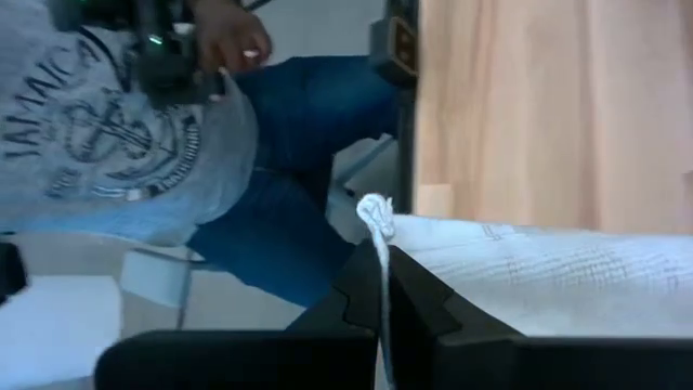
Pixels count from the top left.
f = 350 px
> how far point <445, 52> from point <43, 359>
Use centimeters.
249 centimeters
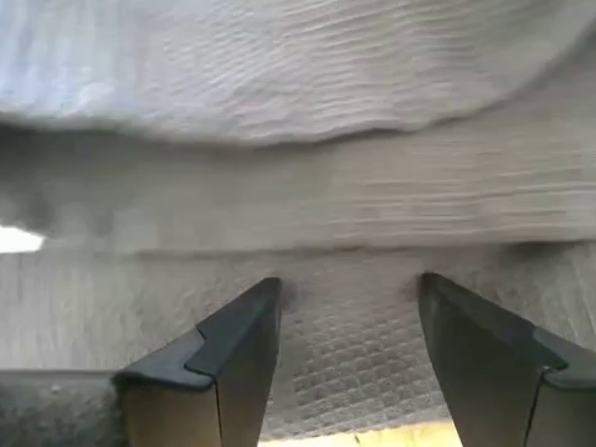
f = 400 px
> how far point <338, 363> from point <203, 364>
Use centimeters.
5 centimeters
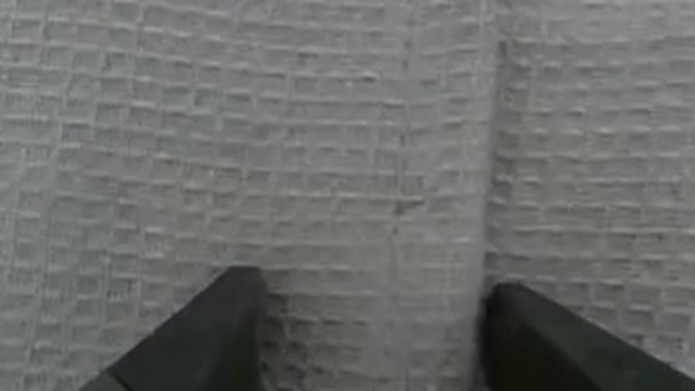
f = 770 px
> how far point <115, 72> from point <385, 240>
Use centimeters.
5 centimeters
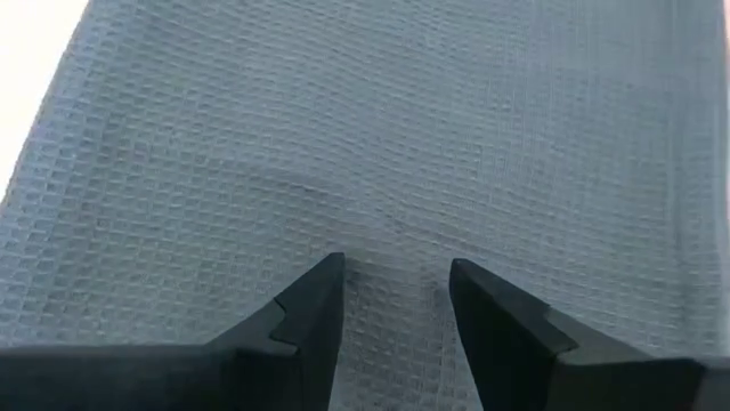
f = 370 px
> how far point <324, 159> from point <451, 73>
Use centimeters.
6 centimeters
